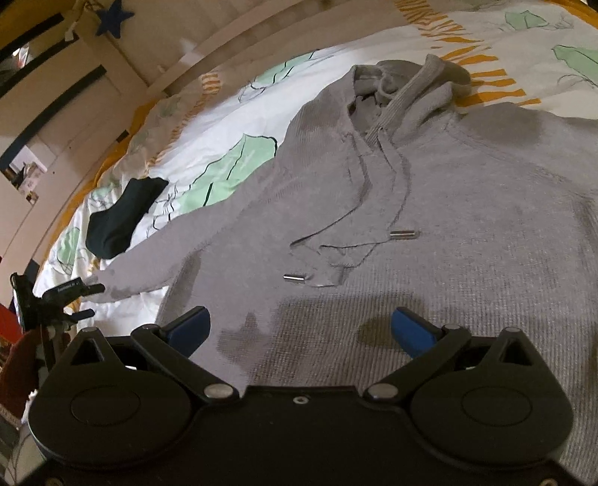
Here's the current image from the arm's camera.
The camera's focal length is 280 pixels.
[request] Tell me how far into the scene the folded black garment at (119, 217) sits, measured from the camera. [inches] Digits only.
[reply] 20.9
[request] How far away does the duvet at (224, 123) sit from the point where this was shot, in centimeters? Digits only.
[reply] 57.2
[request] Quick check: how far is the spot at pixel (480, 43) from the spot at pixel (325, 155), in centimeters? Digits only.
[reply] 35.1
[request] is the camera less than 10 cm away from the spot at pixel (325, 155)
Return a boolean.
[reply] false
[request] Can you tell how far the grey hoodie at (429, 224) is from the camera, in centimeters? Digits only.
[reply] 18.3
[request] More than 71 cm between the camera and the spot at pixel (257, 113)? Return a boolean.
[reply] false
